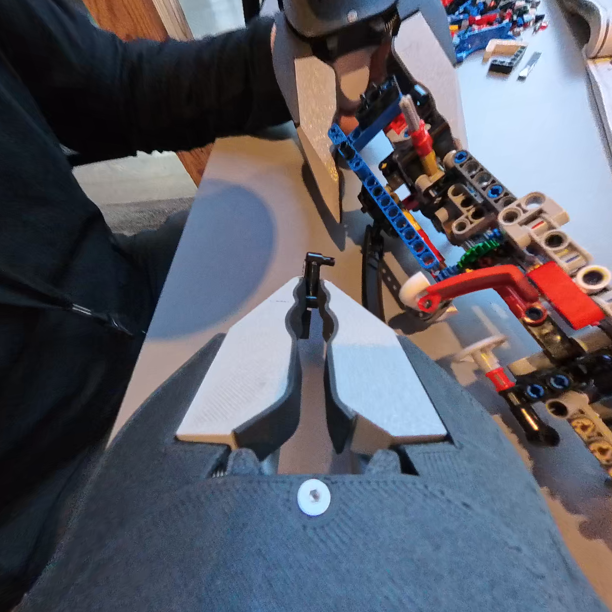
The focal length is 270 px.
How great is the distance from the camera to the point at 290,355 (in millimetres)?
87

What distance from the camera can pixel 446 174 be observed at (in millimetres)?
132

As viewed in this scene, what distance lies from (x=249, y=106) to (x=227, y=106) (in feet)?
0.077

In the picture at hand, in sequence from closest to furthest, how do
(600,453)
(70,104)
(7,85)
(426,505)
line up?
(426,505)
(600,453)
(7,85)
(70,104)

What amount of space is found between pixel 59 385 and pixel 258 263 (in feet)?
0.702

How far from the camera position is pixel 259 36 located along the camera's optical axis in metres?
0.248

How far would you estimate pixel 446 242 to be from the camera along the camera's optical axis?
0.705 feet

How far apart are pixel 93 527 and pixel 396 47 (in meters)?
0.248

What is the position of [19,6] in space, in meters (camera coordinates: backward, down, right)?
(-0.229, -0.240, -0.230)

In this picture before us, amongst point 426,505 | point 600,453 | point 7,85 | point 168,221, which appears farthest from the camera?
point 168,221

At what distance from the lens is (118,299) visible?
320mm

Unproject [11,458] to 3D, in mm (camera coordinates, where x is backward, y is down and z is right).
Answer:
(-235, 128, -246)

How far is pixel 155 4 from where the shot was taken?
715 millimetres

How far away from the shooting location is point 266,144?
30.7 cm

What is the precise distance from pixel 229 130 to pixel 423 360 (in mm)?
342

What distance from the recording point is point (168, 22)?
772 millimetres

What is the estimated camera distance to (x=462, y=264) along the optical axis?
136mm

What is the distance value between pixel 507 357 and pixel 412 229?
4.25 inches

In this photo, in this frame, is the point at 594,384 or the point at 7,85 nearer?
the point at 594,384

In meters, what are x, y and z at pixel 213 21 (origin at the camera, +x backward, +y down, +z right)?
(-2.297, -2.329, -0.754)

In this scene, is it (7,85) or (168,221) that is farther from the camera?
(168,221)

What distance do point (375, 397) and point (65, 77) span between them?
39.6 cm

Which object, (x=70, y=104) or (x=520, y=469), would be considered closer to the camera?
(x=520, y=469)
